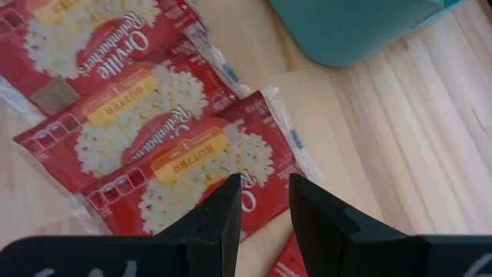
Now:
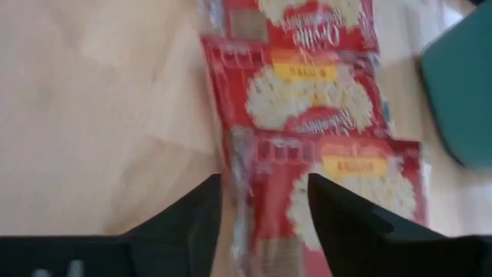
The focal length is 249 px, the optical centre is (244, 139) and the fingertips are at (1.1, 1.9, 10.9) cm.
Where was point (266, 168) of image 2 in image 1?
[106, 210]
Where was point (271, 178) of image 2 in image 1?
[114, 214]
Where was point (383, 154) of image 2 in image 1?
[217, 130]
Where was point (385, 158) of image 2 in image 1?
[221, 131]
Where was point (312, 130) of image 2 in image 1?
[150, 147]
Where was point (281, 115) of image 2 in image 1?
[115, 155]
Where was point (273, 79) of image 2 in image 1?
[93, 131]
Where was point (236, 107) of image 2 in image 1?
[75, 175]
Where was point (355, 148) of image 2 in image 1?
[184, 144]
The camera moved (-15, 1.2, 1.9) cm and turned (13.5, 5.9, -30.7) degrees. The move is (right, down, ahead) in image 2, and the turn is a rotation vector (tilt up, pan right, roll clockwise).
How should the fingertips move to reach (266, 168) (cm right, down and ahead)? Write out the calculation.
Match in image 1: (106, 210)
Lens distortion: small
Without the rotation = (106, 210) rotated by (-13.5, -5.9, 30.7) degrees = (25, 181)
Disparity in x = 25 − 266 = -241 px
Pixels from centre = 25 − 244 = -219 px
Depth = (focal length × move right − pixels from centre × move ahead) ÷ disparity = (249 × (-15) − (-219) × 1.9) ÷ (-241) = (-3735 − (-416.1)) ÷ (-241) = -3318.9 ÷ (-241) = 13.8 cm
Right of the camera = (x − centre x) × depth ÷ focal length = (266 − 244) × 13.8 ÷ 249 = 1.2 cm
Down from the camera = (y − centre y) × depth ÷ focal length = (168 − 139) × 13.8 ÷ 249 = 1.6 cm
From the fingertips = (right, down, depth) − fingertips = (1.2, 1.6, 13.8) − (1.1, 1.9, 10.9) = (0.1, -0.3, 2.9) cm
Between the fingers? no
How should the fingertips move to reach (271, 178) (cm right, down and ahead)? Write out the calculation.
Match in image 1: (114, 214)
Lens distortion: small
Without the rotation = (114, 214) rotated by (-13.5, -5.9, 30.7) degrees = (29, 189)
Disparity in x = 29 − 271 = -242 px
Pixels from centre = 29 − 244 = -215 px
Depth = (focal length × move right − pixels from centre × move ahead) ÷ disparity = (249 × (-15) − (-215) × 1.9) ÷ (-242) = (-3735 − (-408.5)) ÷ (-242) = -3326.5 ÷ (-242) = 13.7 cm
Right of the camera = (x − centre x) × depth ÷ focal length = (271 − 244) × 13.7 ÷ 249 = 1.5 cm
Down from the camera = (y − centre y) × depth ÷ focal length = (178 − 139) × 13.7 ÷ 249 = 2.1 cm
From the fingertips = (right, down, depth) − fingertips = (1.5, 2.1, 13.7) − (1.1, 1.9, 10.9) = (0.4, 0.2, 2.8) cm
Between the fingers? no
